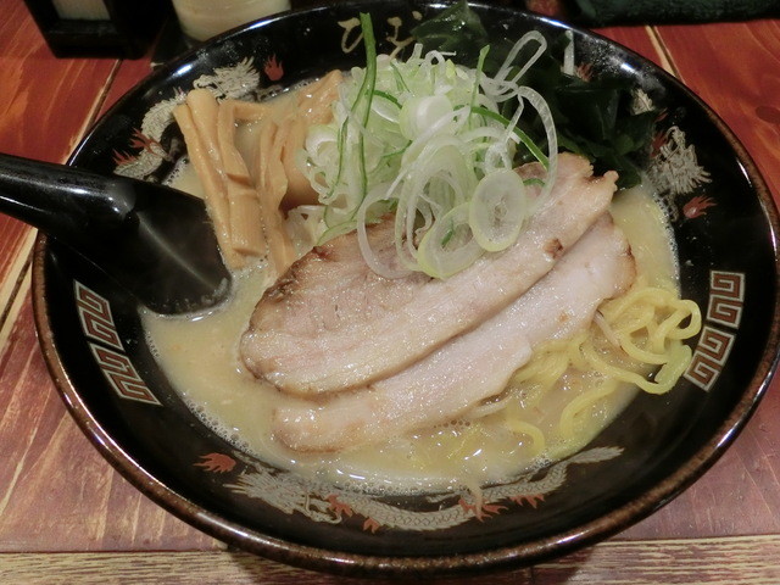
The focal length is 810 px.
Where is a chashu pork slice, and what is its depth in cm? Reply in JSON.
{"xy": [405, 311], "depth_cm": 20.4}
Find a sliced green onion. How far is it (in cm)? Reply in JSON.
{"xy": [499, 210], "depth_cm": 21.1}
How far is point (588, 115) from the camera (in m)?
0.239
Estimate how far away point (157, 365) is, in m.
0.211
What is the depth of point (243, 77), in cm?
26.8
